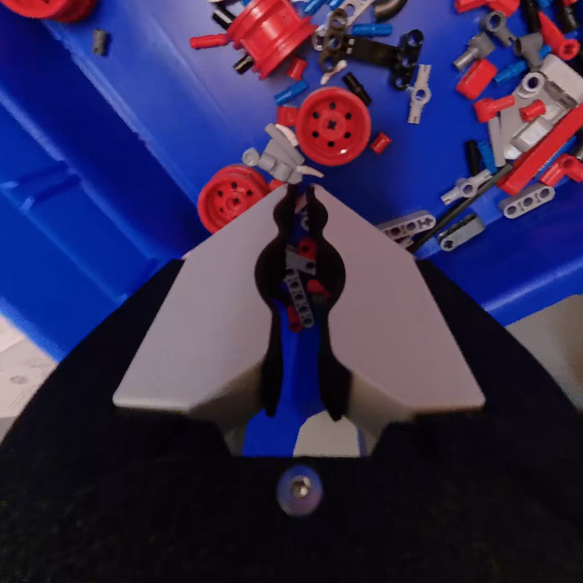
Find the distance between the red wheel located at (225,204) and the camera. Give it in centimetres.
Roughly 17.3 centimetres.
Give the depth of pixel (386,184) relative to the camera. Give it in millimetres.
I'd estimate 178 millimetres.
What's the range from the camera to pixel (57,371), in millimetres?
About 74 millimetres from the camera.
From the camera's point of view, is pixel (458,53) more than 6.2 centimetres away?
yes
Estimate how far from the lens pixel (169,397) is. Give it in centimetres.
Its depth is about 7.0 centimetres.
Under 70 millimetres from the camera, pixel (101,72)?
no
